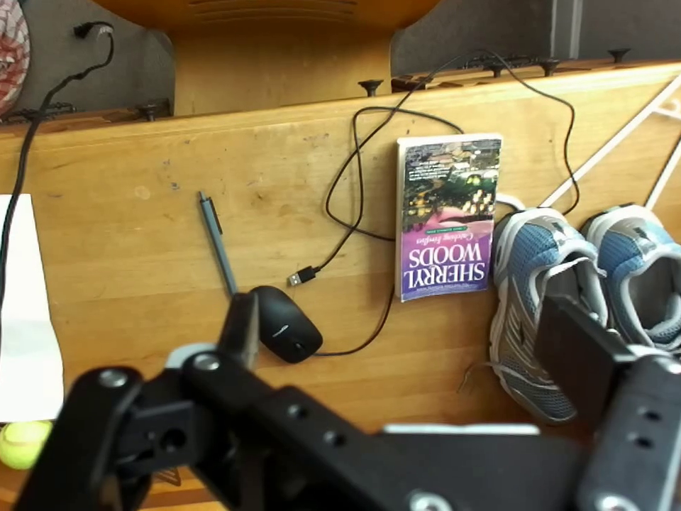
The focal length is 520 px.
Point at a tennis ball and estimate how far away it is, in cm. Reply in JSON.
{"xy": [23, 443], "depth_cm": 59.9}
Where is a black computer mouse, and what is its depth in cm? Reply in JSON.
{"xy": [286, 325], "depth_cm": 58.3}
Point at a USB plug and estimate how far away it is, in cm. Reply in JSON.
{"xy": [303, 276], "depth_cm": 58.6}
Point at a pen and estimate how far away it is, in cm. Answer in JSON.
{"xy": [216, 242], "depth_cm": 56.6}
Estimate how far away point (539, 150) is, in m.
0.552
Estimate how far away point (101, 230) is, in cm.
56.4
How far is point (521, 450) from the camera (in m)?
0.091
